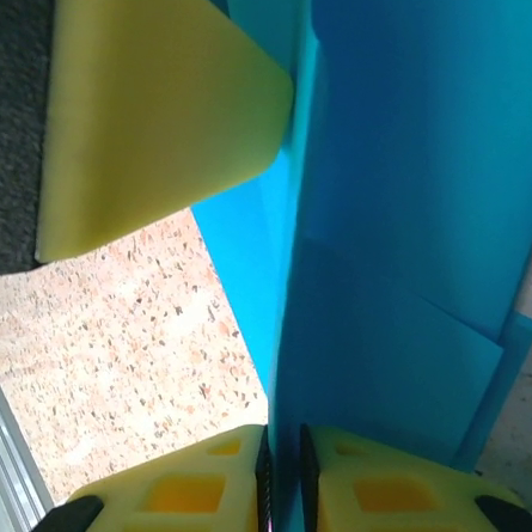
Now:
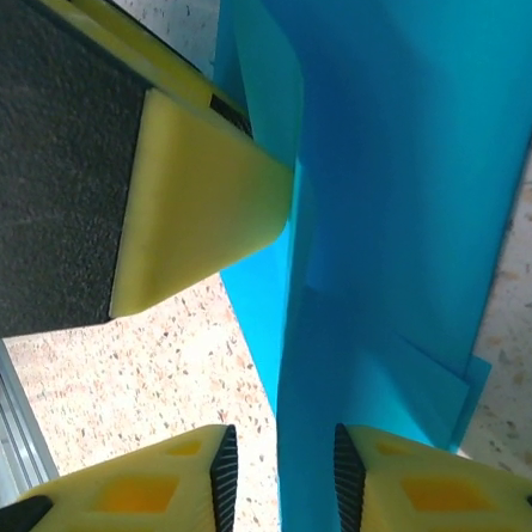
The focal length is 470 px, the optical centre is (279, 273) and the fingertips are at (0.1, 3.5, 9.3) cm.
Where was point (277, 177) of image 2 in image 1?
[268, 77]
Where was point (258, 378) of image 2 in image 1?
[245, 347]
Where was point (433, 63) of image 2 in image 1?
out of view
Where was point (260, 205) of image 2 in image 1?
[244, 118]
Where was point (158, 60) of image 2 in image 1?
out of view
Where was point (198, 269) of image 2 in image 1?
[163, 201]
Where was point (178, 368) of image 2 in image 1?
[154, 339]
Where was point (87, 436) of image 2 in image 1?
[59, 415]
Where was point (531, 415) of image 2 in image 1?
out of view
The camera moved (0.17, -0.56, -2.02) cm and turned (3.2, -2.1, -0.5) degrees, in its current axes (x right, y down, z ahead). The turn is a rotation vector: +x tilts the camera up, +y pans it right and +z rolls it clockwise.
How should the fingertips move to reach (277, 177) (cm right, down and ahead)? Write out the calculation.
In image 1: (268, 77)
Lens distortion: small
With the camera's turn undone = (268, 77) rotated by (-3.2, 2.1, 0.5) degrees = (287, 107)
Disparity in y = 107 - 177 = -70 px
Pixels from centre = 107 - 273 = -166 px
Depth = (focal length · move down - pixels from centre · move ahead) / disparity = (470 · (-0.56) - (-166) · (-2.02)) / (-70) = (-263.2 - 335.32) / (-70) = -598.52 / (-70) = 8.6 cm
Right of the camera = (x - centre x) · depth / focal length = (277 - 279) · 8.6 / 470 = 0.0 cm
Down from the camera = (y - centre y) · depth / focal length = (177 - 273) · 8.6 / 470 = -1.8 cm
Offset = (right, down, depth) - fingertips = (0.0, -1.8, 8.6) - (0.1, 3.5, 9.3) = (-0.1, -5.3, -0.7) cm
Between the fingers? no
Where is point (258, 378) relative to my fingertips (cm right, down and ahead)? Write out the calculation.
In image 1: (245, 347)
Lens distortion: small
With the camera's turn undone = (245, 347) rotated by (-3.2, 2.1, 0.5) degrees = (261, 374)
Disparity in y = 374 - 378 = -4 px, too small to triangulate
Depth ≈ 14.1 cm
Right of the camera = (x - centre x) · depth / focal length = (258 - 279) · 14.1 / 470 = -0.6 cm
Down from the camera = (y - centre y) · depth / focal length = (378 - 273) · 14.1 / 470 = 3.1 cm
Offset = (right, down, depth) - fingertips = (-0.6, 3.1, 14.1) - (0.1, 3.5, 9.3) = (-0.7, -0.4, 4.8) cm
Between the fingers? no
